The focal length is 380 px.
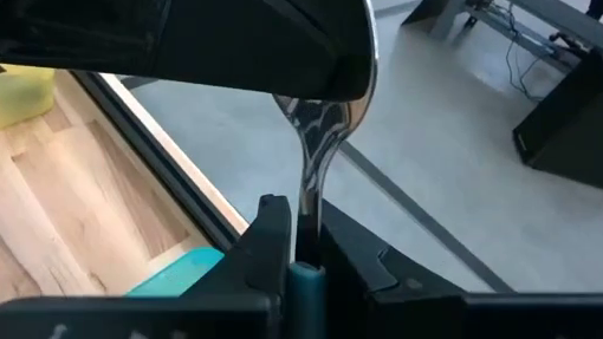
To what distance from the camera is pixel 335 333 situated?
81 mm

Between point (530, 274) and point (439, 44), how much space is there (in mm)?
1684

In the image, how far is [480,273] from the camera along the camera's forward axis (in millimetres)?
1513

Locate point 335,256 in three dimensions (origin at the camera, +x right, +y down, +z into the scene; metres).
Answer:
(0.007, 0.017, 0.079)

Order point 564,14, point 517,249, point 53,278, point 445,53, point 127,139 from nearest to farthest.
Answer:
point 53,278
point 127,139
point 517,249
point 564,14
point 445,53

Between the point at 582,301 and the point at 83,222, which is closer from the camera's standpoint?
the point at 582,301

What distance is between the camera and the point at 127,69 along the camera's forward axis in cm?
8.0

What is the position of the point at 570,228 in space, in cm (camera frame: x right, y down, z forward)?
(120.5, 26.3, 183.7)

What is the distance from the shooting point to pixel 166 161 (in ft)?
1.201

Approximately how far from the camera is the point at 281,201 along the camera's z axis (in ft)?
0.335

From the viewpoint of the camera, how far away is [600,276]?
1691 millimetres

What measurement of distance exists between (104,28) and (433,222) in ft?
5.421

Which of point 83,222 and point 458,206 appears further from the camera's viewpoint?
point 458,206

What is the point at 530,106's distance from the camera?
2.468 m

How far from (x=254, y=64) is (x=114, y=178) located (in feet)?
1.068

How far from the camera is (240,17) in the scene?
0.072 m

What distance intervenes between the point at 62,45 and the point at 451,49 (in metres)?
2.929

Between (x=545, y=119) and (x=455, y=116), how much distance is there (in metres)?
0.409

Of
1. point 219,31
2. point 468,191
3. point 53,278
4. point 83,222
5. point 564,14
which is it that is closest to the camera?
point 219,31

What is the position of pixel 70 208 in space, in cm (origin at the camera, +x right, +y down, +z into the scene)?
(-20.3, 3.4, 32.2)

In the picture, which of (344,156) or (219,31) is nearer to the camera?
(219,31)

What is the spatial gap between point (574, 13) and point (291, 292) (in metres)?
2.599

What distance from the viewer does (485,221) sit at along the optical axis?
5.577 ft
